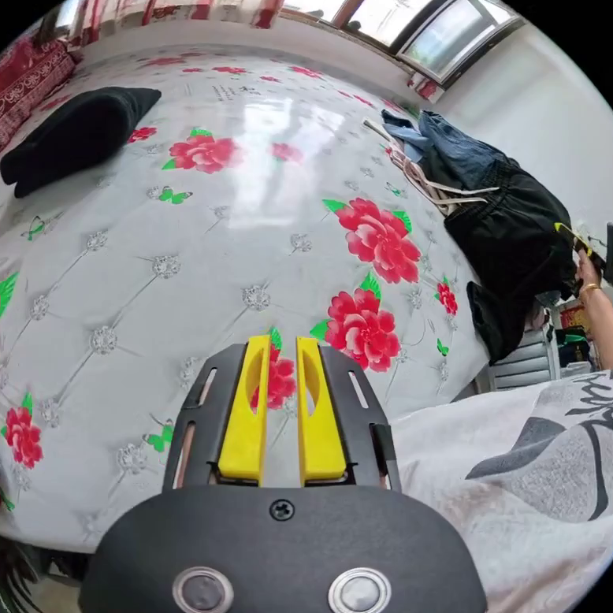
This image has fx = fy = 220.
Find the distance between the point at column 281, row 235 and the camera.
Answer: About 12.3 inches
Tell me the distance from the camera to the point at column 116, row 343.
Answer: About 7.0 inches
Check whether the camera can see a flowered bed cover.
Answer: Yes
